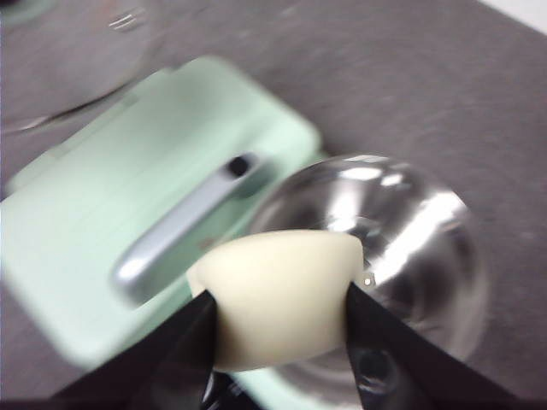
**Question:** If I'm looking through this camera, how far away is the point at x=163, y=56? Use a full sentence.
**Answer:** From where the picture was taken, the point at x=163, y=56 is about 49.8cm away.

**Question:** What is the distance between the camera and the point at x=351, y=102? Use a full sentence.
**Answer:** The camera sees the point at x=351, y=102 at a depth of 47.0cm.

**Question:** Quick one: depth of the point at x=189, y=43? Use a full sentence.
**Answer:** Relative to the camera, the point at x=189, y=43 sits at a depth of 50.8cm.

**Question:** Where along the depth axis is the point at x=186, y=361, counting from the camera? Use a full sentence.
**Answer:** The distance from the camera to the point at x=186, y=361 is 8.9cm.

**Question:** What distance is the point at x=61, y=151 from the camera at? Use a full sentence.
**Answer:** The distance between the lens and the point at x=61, y=151 is 34.1cm.

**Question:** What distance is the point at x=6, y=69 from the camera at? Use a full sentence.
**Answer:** Measured from the camera, the point at x=6, y=69 is 48.8cm away.

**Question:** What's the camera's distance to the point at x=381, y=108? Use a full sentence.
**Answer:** From the viewpoint of this photo, the point at x=381, y=108 is 46.6cm away.

